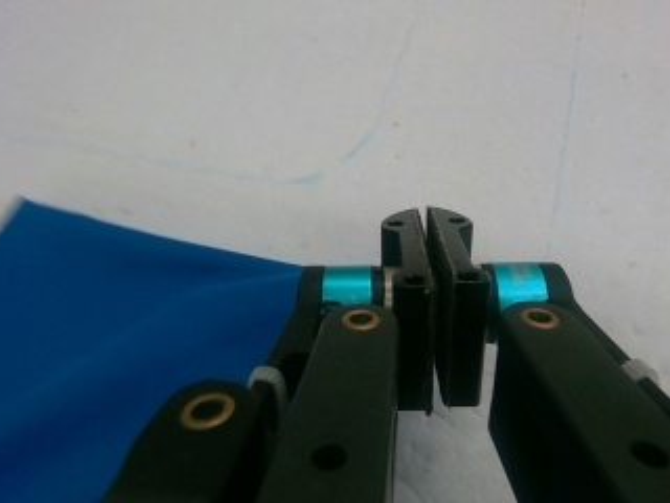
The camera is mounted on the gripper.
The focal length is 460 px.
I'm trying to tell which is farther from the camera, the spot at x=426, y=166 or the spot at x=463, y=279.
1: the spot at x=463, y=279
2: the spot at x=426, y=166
2
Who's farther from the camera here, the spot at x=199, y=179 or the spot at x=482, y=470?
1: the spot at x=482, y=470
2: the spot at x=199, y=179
2
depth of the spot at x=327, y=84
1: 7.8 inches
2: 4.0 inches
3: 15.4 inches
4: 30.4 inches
1
